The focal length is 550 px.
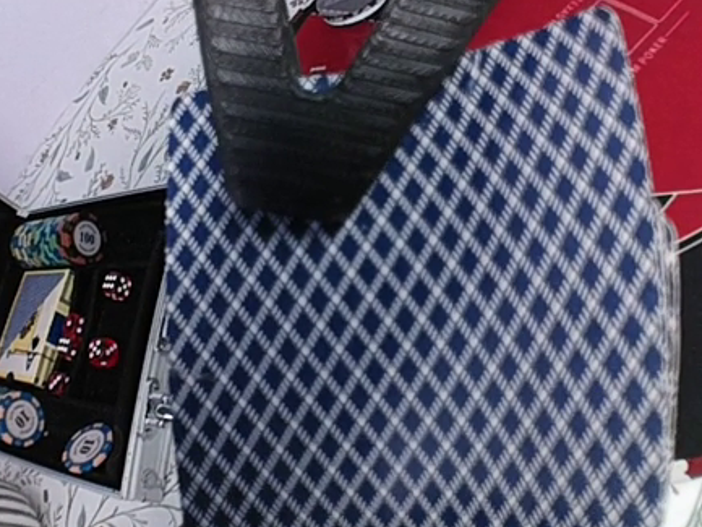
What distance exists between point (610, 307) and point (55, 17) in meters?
0.62

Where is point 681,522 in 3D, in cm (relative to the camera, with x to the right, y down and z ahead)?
(13.8, 11.3, 18.9)

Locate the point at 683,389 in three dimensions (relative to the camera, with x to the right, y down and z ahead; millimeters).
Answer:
(145, 58, 209)

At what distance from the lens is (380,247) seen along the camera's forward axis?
0.06 metres

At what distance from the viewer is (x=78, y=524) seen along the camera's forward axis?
31.7cm

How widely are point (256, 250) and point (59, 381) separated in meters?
0.35

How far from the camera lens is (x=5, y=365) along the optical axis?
36.3 centimetres

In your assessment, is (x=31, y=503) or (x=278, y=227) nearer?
(x=278, y=227)

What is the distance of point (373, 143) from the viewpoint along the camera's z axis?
61mm

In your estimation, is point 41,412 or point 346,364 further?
point 41,412

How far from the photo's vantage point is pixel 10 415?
1.095 ft

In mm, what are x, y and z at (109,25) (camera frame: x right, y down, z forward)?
(-277, -264, 546)

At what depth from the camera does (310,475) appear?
2.52 inches

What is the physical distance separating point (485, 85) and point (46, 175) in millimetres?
558

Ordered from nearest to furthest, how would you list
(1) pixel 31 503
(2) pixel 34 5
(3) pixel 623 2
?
1. (3) pixel 623 2
2. (1) pixel 31 503
3. (2) pixel 34 5

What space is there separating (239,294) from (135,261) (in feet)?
1.10

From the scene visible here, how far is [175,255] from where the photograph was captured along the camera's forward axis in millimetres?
69

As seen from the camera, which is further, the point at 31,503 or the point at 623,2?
the point at 31,503

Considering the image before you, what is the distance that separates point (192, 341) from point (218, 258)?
1.1cm

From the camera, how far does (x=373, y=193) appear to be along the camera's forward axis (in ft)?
0.21

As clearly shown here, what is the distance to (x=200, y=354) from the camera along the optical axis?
68mm

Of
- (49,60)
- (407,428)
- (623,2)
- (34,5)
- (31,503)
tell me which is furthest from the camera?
(49,60)
